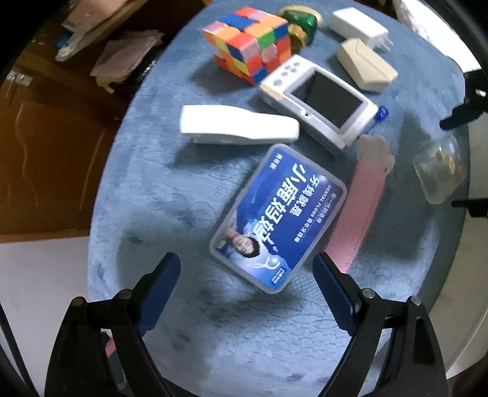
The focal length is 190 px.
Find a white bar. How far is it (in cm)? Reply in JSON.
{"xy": [237, 128], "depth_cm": 11.3}
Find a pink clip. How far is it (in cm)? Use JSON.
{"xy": [364, 210], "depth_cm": 10.9}
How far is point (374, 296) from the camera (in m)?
0.061
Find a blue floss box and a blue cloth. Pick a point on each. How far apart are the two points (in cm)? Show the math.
Blue floss box: at (279, 218), depth ≈ 11.1 cm
Blue cloth: at (158, 207), depth ≈ 16.2 cm
Difference across the image ≈ 10.1 cm
Depth difference = 16.2 − 11.1 = 5.1 cm
Total distance = √(difference across the image² + depth difference²) = √(10.1² + 5.1²) = 11.3 cm
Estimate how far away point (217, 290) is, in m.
0.149
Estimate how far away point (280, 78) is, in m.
0.122
